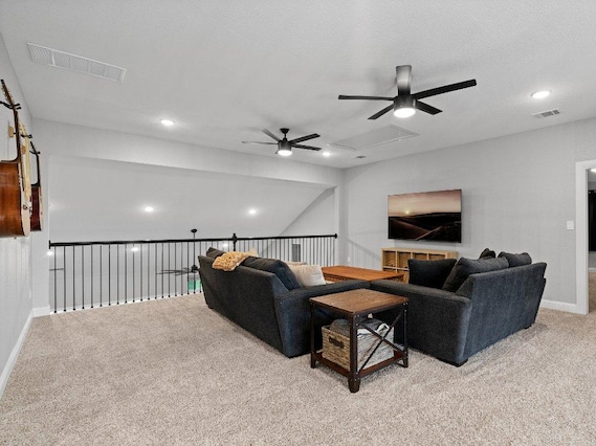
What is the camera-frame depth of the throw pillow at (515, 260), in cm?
333.7
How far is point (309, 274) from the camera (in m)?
3.188
